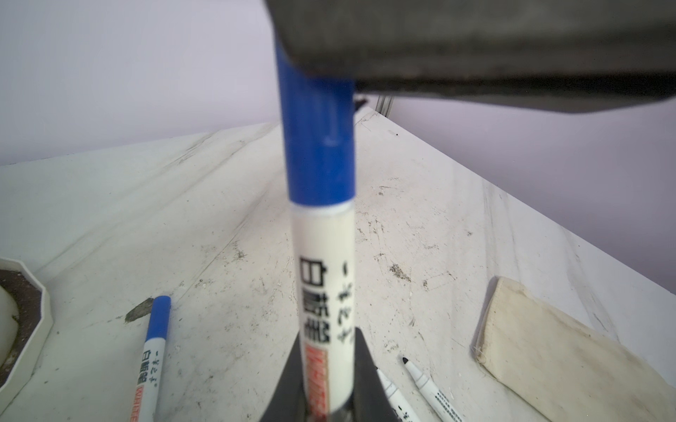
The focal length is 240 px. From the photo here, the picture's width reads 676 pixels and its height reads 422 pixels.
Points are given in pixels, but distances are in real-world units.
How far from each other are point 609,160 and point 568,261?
0.636 feet

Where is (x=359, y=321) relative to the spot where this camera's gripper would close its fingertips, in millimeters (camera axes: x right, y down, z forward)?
(26, 57, 143)

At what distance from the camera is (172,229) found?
0.271m

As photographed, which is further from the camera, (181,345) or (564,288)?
(564,288)

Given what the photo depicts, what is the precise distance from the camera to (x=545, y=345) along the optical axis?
0.819 ft

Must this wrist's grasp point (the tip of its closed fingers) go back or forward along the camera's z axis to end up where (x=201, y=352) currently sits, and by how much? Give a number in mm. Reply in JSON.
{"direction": "forward", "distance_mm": 100}

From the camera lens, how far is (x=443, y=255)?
1.058 feet

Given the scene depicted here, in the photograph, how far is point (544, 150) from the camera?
45.8 cm

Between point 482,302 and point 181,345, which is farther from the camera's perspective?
point 482,302

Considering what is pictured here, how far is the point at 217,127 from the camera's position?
43.1 cm

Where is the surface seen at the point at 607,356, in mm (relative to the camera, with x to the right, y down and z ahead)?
(289, 146, 249)

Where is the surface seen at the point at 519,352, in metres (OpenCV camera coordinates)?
(0.188, 0.137, 0.240)

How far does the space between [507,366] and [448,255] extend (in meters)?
0.126

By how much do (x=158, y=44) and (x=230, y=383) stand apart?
39.5 cm

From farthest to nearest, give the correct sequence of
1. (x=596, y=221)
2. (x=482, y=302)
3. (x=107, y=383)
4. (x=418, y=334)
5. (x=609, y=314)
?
1. (x=596, y=221)
2. (x=609, y=314)
3. (x=482, y=302)
4. (x=418, y=334)
5. (x=107, y=383)

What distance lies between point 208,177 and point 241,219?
3.69 inches

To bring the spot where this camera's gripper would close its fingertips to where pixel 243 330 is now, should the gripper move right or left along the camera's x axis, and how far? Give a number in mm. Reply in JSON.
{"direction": "left", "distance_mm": 80}

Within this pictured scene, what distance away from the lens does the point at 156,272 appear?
235mm

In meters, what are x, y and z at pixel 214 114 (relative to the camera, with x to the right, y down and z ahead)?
(-0.208, -0.153, 0.418)

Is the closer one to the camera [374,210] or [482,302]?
[482,302]

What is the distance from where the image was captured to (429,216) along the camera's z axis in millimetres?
375

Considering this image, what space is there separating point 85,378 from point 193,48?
1.245ft

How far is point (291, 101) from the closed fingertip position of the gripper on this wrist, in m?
0.088

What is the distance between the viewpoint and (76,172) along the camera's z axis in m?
0.302

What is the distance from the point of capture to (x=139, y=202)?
0.946 ft

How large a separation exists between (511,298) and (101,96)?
57.1cm

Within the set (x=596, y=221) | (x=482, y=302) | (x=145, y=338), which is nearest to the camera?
(x=145, y=338)
